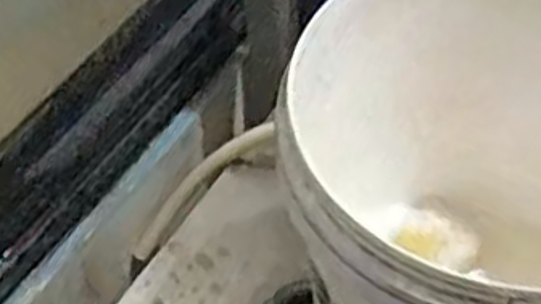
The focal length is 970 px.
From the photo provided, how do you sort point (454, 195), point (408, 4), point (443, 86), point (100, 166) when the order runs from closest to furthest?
point (408, 4) → point (443, 86) → point (454, 195) → point (100, 166)

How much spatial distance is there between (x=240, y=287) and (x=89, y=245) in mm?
190

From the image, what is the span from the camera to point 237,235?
91.9 centimetres

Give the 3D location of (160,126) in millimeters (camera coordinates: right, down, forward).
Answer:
(-117, -28, 1030)

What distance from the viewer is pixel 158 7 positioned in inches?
37.92

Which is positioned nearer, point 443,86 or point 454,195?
point 443,86

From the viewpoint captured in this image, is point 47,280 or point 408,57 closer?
point 408,57

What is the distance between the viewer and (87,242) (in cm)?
99.3

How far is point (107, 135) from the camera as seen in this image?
3.241 feet

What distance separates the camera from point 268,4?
96.2cm

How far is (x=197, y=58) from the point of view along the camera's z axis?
101.1 centimetres

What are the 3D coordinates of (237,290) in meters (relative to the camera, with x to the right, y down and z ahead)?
(-0.030, 0.126, 0.890)

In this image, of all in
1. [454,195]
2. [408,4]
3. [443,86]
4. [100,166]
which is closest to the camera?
[408,4]

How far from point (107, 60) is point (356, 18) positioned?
330mm

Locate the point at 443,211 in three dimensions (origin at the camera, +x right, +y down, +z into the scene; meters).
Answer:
(0.160, 0.055, 0.891)

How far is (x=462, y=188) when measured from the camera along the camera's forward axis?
881 millimetres

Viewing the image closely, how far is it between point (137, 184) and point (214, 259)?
161mm

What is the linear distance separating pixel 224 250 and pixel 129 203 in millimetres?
159

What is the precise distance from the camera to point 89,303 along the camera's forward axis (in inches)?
39.08

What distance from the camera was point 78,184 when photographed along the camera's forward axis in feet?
3.208

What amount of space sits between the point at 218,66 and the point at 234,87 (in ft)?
0.147

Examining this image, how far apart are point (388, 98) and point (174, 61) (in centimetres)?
27.8
